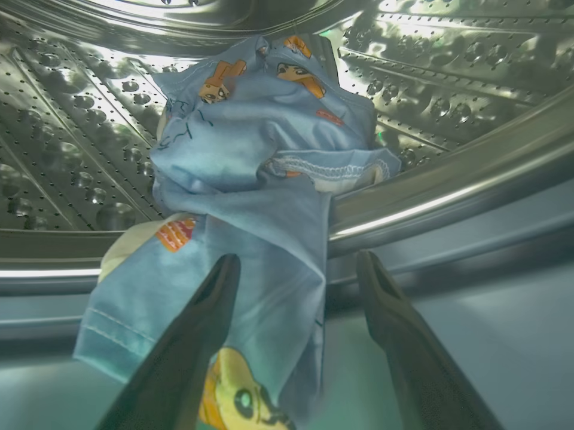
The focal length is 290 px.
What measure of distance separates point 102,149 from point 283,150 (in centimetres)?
19.6

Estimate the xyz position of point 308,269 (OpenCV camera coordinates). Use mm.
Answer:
(8, 21, 112)

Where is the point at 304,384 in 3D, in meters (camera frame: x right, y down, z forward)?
(0.006, 0.058, 0.101)

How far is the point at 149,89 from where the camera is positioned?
292mm

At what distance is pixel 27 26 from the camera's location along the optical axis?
0.255m

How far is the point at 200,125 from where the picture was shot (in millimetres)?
143

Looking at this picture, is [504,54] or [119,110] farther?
[119,110]

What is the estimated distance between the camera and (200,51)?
1.046 ft

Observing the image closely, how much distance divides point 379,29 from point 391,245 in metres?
0.253

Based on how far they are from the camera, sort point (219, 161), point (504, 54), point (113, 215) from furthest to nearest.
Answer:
point (113, 215) → point (504, 54) → point (219, 161)

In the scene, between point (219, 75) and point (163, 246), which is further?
point (219, 75)

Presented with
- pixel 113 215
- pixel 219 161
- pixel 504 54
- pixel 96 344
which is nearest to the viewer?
pixel 96 344

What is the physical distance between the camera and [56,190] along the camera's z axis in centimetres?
22.6

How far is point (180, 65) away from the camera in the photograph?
1.026 ft

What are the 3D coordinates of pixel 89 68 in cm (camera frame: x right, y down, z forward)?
(-18.6, -13.8, 27.7)

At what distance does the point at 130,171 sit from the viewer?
25.7cm

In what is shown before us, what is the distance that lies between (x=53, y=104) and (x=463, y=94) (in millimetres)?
332

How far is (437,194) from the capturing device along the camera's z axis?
0.105 meters

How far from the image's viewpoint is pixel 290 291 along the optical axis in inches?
4.33

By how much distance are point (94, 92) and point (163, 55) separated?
80 mm

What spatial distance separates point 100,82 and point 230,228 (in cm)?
25.3

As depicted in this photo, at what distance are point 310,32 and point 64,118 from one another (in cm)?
25.1
